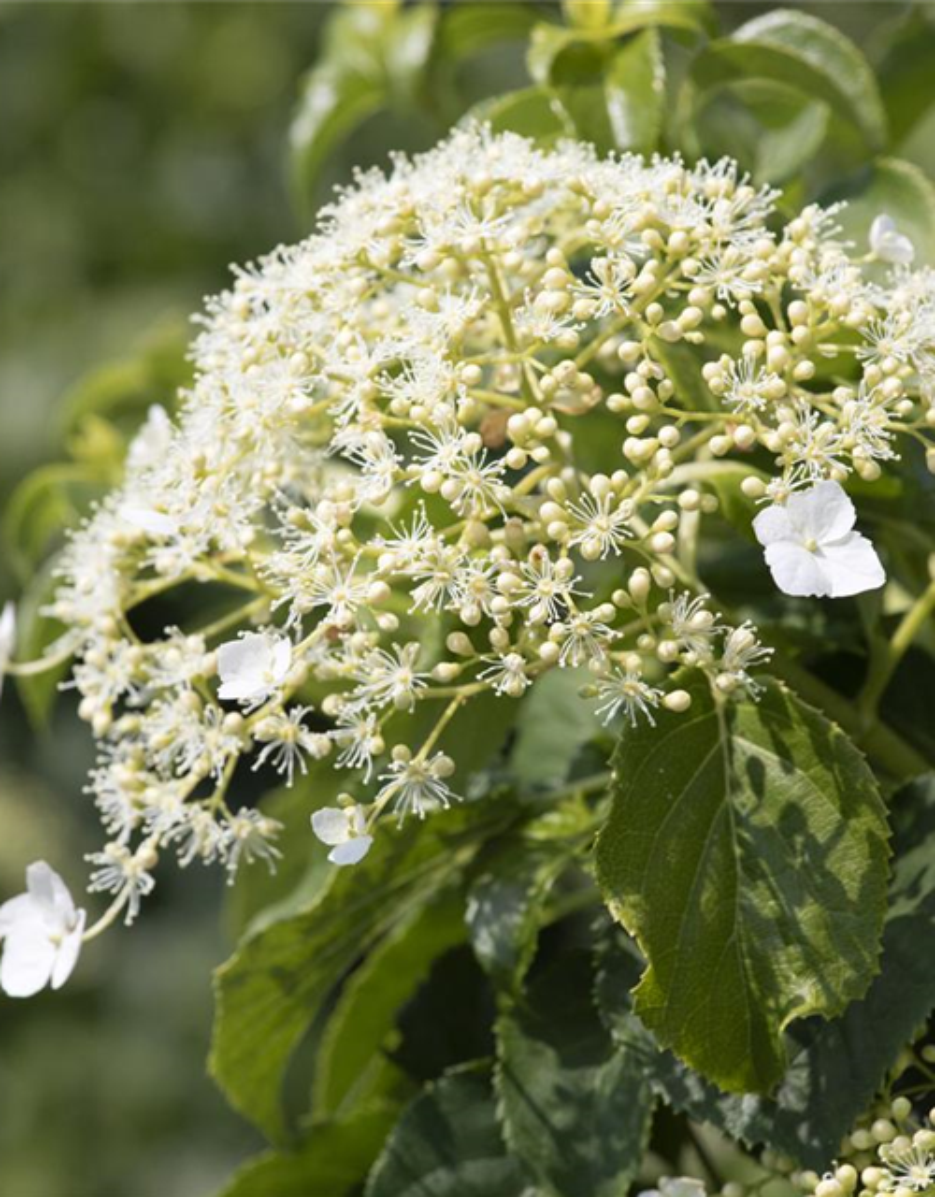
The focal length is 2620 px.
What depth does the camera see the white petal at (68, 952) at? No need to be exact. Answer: 530 millimetres
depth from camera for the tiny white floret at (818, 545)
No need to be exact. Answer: 480 millimetres
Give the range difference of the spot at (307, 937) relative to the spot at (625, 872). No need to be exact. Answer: 80 millimetres
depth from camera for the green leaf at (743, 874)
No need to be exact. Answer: 501 millimetres
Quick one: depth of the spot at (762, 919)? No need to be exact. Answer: 496 millimetres
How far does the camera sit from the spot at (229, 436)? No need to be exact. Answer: 540 millimetres
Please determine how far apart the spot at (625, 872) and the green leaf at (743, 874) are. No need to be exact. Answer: 23 millimetres
